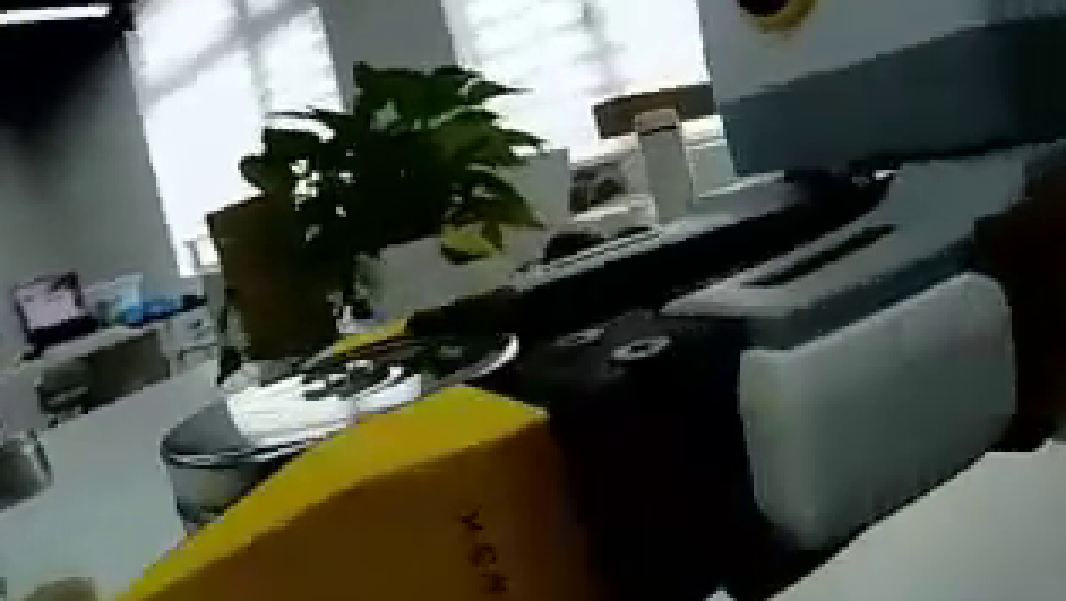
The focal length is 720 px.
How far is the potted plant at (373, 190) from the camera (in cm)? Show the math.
Physical span ≈ 30.4 cm
Edge pixels: (298, 237), (495, 116)
Apparent span = √((495 − 298)² + (237 − 116)²) = 231 px
Distance = focal length × physical span / apparent span = 720 × 30.4 / 231 = 94.8 cm
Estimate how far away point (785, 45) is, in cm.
11.4
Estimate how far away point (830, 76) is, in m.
0.107
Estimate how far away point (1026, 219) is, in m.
0.062
